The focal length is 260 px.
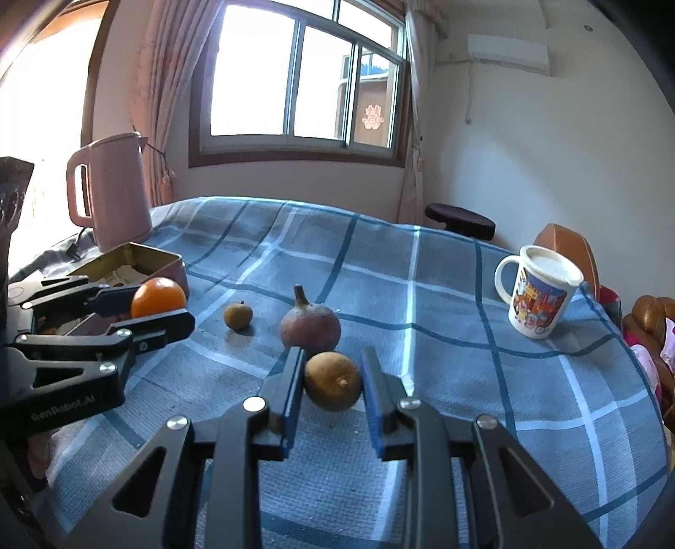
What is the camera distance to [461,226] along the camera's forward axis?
1.763 meters

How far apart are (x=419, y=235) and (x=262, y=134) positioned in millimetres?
1269

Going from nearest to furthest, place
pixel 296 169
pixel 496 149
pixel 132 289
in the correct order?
pixel 132 289, pixel 296 169, pixel 496 149

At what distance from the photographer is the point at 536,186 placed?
5.023ft

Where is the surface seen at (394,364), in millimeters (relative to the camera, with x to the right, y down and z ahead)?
(56, 64, 209)

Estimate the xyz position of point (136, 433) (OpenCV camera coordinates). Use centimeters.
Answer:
(-13.5, 10.1, 12.2)

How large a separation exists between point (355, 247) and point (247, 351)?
0.229 meters

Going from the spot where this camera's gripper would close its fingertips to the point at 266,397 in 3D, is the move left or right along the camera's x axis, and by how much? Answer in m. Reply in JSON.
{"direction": "left", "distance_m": 0.023}

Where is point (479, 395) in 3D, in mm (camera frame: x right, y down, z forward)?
(129, 91, 182)

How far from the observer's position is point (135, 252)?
296 mm

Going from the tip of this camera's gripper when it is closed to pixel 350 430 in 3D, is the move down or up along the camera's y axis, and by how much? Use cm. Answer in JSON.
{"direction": "down", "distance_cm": 5.9}

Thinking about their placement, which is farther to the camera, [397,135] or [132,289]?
[397,135]

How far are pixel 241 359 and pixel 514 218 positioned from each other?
2.433 meters

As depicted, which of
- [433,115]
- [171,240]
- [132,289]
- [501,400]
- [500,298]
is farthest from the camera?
[433,115]

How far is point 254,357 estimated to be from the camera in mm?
207

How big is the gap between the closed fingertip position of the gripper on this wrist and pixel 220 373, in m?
0.109

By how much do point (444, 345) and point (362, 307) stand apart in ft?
0.328

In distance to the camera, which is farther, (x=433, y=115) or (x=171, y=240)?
(x=433, y=115)

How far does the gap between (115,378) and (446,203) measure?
2652mm

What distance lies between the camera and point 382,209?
219.6cm

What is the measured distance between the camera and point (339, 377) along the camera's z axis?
0.329 feet

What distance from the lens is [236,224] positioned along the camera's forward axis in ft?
1.374

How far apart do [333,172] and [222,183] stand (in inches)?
31.10

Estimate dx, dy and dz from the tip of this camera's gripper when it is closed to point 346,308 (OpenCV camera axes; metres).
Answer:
(0.017, -0.015, 0.153)

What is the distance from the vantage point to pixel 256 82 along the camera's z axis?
105.8 cm

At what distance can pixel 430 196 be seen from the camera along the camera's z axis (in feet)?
7.700

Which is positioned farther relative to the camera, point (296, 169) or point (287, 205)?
point (296, 169)
